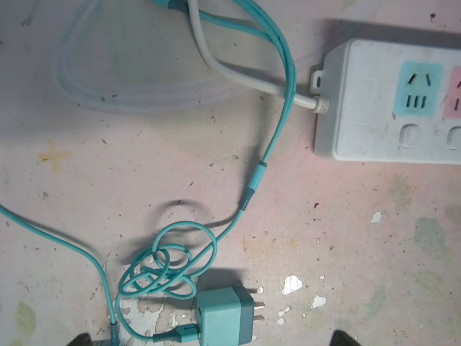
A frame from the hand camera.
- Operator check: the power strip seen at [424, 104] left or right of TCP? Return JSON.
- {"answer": "right"}
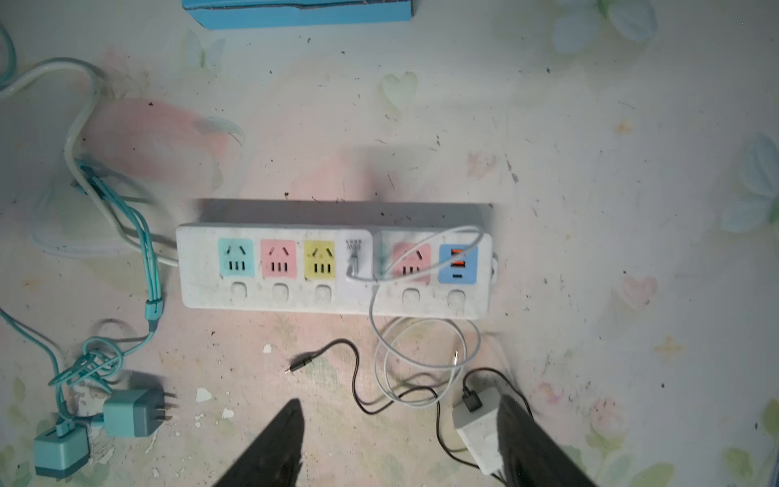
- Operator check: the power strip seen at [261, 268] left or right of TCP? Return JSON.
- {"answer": "left"}
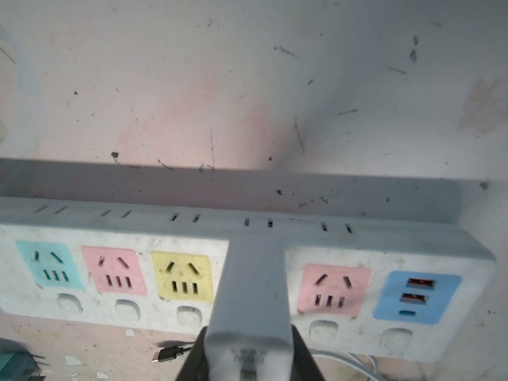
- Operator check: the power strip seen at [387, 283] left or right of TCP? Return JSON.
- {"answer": "right"}
